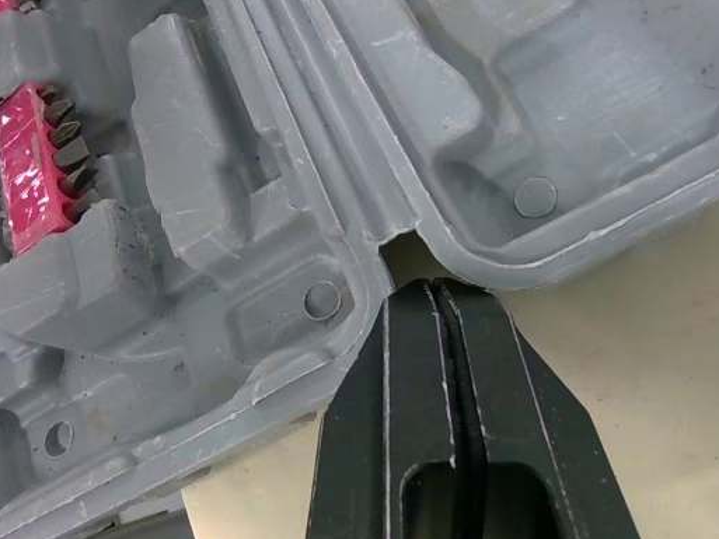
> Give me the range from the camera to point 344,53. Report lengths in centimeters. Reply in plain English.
The camera is separated from point 344,53 by 10.0cm.
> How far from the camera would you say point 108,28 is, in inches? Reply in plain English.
Point 108,28 is at a depth of 6.4in.
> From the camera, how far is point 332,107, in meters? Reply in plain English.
Along the camera's viewing axis, point 332,107 is 0.101m out.
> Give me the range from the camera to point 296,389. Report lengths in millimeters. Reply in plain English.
In this image, the depth of point 296,389 is roughly 93mm.
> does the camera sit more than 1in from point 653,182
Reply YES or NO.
YES
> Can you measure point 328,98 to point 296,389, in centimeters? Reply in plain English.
The straight-line distance between point 328,98 and point 296,389 is 5.2cm.
